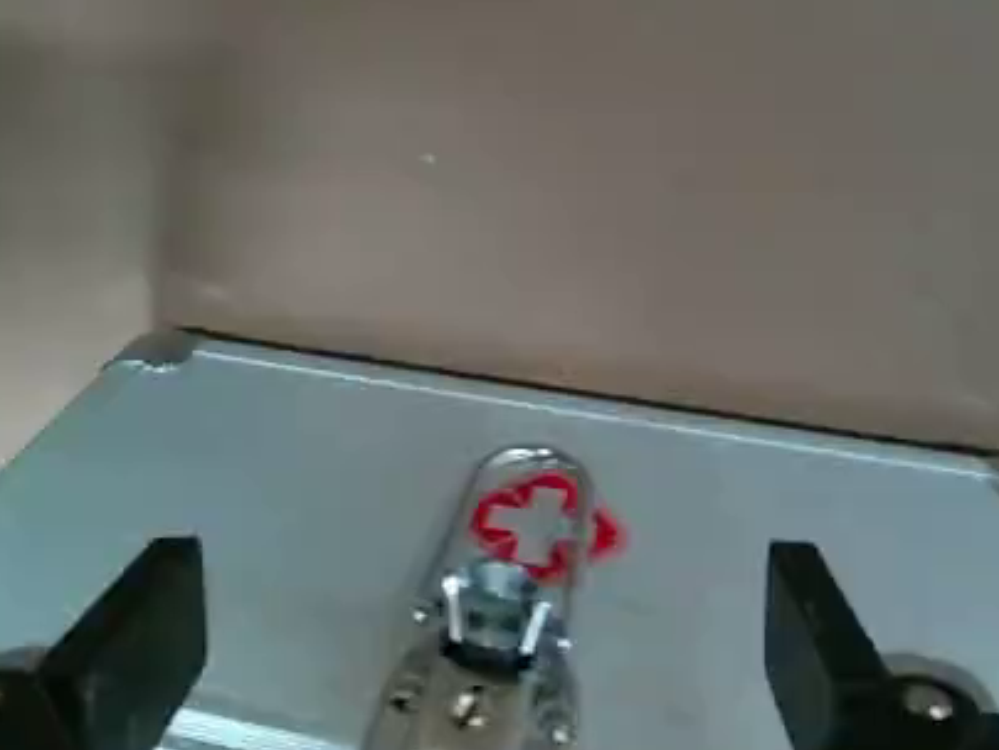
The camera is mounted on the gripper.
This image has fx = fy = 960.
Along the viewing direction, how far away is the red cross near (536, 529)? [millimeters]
195 mm.
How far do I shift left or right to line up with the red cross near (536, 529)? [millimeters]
6 mm right.
